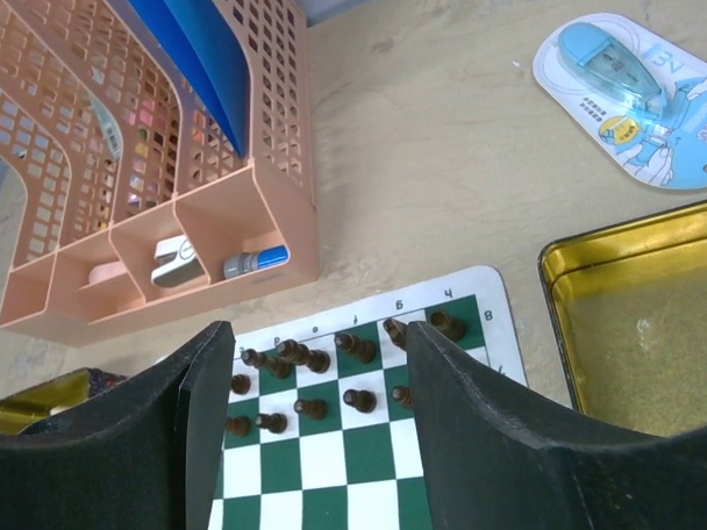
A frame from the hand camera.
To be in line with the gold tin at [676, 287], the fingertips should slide 19.8cm right.
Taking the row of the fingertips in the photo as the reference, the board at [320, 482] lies below it.
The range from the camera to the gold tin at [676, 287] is 27.9cm.
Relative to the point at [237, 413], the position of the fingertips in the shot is higher.
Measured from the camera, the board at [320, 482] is 35.5cm away.
